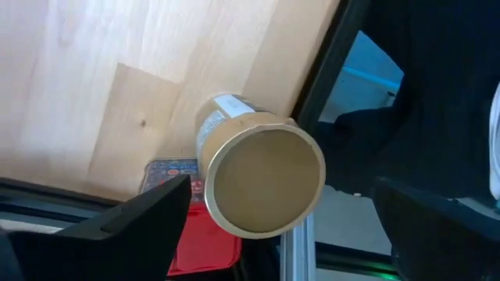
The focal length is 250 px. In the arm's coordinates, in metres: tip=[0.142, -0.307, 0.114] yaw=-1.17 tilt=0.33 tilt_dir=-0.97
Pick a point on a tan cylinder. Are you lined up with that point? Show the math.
Tan cylinder: pixel (261, 160)
Where the gripper would land: (265, 176)
Error right in the picture ≈ -0.002 m
Error up in the picture ≈ 0.008 m
Picture right, in the arm's axes = (cos(yaw), sin(yaw)) = (cos(-1.17), sin(-1.17)) = (0.390, -0.921)
Picture up, in the arm's axes = (-sin(yaw), cos(yaw)) = (0.921, 0.390)
Move = error right × picture right + error up × picture up = -0.002 × (0.390, -0.921) + 0.008 × (0.921, 0.390) = (0.007, 0.005) m
Goal = tip + move = (0.142, -0.307) + (0.007, 0.005) = (0.149, -0.302) m
Length of the move = √(0.007² + 0.005²) = 0.009 m
Lined up (within 0.02 m)? 0.009 < 0.02, so yes
